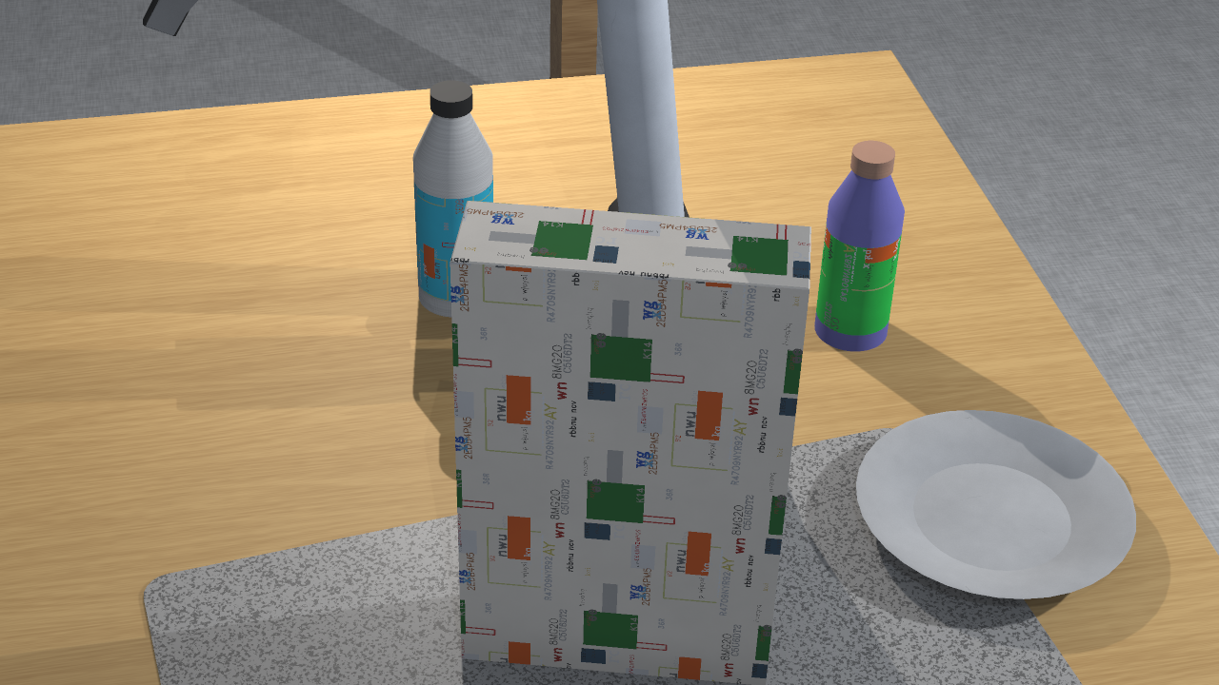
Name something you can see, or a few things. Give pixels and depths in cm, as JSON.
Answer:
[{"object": "plate", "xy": [996, 504], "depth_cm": 130.3}]

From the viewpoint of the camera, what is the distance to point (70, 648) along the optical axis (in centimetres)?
118.7

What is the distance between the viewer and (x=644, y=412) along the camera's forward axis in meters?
1.053

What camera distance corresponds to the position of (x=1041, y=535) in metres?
1.281

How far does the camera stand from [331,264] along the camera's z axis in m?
1.507

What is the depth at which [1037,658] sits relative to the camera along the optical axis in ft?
3.935

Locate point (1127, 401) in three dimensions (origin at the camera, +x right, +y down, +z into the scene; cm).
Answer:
(65.6, 7.4, 247.8)

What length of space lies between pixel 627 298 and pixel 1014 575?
386mm

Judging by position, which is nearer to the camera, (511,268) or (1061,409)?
(511,268)

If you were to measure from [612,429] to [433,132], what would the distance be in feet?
1.288

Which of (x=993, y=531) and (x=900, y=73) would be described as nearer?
(x=993, y=531)

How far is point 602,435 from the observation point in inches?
41.95

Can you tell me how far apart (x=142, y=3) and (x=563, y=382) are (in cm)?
238.1

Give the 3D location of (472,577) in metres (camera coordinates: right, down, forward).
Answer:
(-0.080, 0.137, 1.142)

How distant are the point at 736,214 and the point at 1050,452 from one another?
36.1 cm

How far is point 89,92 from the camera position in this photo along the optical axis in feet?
9.848

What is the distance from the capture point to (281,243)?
1.528 metres

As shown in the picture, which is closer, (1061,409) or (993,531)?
(993,531)
